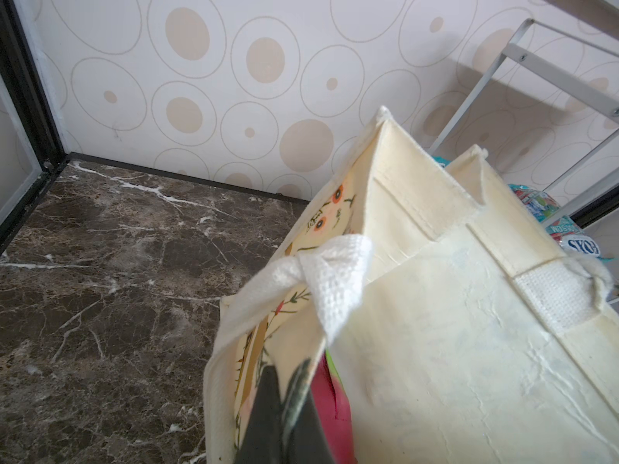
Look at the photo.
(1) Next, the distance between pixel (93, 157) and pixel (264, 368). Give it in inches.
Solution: approx 20.5 inches
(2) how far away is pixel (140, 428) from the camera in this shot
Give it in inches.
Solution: I'd say 9.4 inches.
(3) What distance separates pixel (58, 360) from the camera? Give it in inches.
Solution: I'd say 9.4 inches.
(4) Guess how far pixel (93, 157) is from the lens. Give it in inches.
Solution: It's roughly 16.5 inches from the lens.
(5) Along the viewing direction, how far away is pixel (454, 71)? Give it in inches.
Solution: 17.7 inches.
